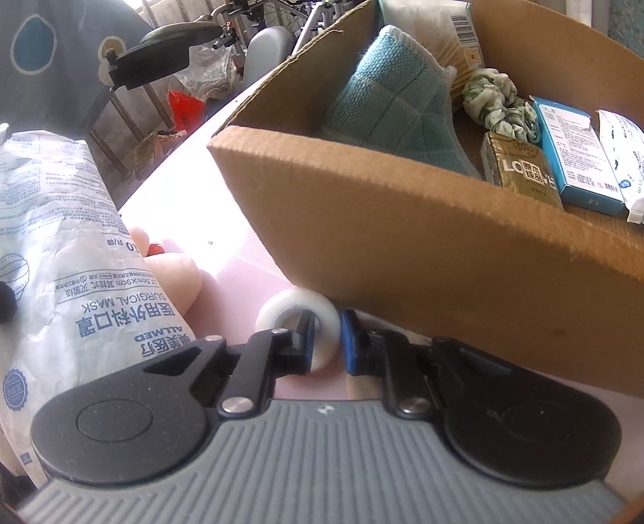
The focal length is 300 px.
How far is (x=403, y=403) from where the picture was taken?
0.189ft

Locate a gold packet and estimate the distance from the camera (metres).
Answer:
(519, 169), 0.167 metres

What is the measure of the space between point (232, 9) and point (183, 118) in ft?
1.366

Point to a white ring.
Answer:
(291,300)

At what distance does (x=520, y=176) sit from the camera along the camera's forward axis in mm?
164

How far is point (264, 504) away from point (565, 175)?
0.829 feet

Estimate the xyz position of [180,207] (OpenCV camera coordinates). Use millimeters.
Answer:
(-125, -35, 234)

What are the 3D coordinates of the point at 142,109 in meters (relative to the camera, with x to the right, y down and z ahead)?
(-0.813, -0.613, 1.040)

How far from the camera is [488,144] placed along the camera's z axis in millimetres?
184

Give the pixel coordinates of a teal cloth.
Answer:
(399,105)

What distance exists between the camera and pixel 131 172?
1.038 metres

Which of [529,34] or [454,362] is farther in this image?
[529,34]

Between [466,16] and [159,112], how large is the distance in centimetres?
129.9

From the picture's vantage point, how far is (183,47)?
542 mm

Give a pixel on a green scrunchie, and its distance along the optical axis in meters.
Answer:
(499, 101), 0.186 meters

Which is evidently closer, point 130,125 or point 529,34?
point 529,34

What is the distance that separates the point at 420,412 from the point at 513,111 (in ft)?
0.800

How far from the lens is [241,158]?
0.280 feet

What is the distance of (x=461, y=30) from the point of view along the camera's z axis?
18.1 centimetres

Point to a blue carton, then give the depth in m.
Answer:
(576,157), 0.177 m

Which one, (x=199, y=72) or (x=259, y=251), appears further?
(x=199, y=72)

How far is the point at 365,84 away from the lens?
0.123 meters
